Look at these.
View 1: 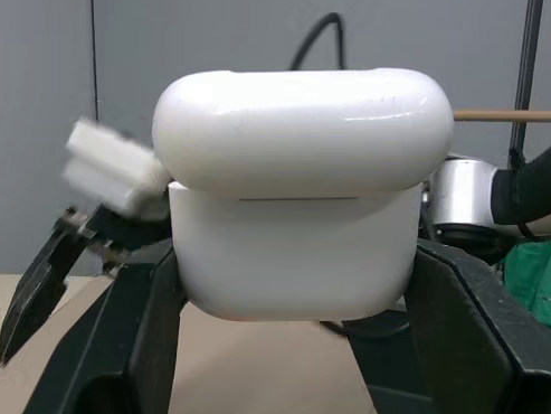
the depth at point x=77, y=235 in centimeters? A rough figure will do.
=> ~22cm.
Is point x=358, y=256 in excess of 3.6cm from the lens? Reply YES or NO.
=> YES.
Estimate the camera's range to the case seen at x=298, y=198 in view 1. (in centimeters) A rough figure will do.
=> ~8cm.
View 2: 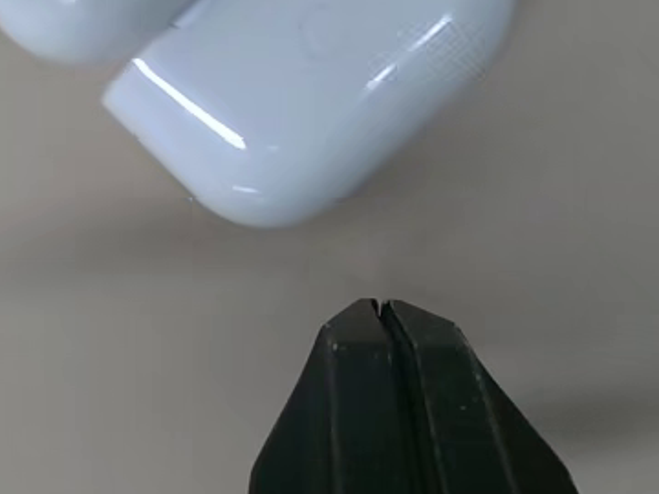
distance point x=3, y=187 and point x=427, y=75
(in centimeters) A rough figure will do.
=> ~6cm.
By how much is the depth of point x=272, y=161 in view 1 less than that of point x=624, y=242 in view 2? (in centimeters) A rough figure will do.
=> 3cm.
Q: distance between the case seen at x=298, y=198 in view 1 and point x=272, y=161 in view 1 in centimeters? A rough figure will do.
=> ~1cm.
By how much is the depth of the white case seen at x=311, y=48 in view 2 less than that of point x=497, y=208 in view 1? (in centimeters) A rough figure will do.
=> 26cm.
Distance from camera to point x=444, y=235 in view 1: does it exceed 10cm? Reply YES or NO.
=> YES.
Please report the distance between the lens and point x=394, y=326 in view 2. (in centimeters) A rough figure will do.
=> ~9cm.
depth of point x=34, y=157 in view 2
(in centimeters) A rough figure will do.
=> ~10cm.
